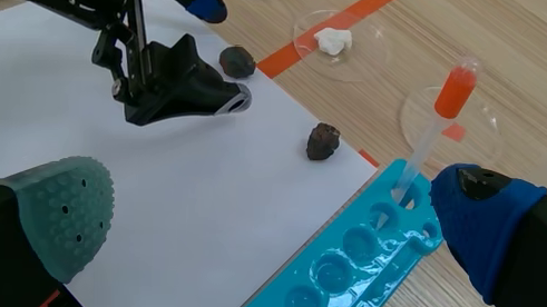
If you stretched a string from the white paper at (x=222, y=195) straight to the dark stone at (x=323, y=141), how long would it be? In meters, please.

Approximately 0.083m.

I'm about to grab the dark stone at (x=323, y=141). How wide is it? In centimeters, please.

Approximately 2.4cm.

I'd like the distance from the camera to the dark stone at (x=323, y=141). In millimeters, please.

Approximately 322mm.

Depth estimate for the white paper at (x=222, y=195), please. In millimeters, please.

Approximately 304mm.

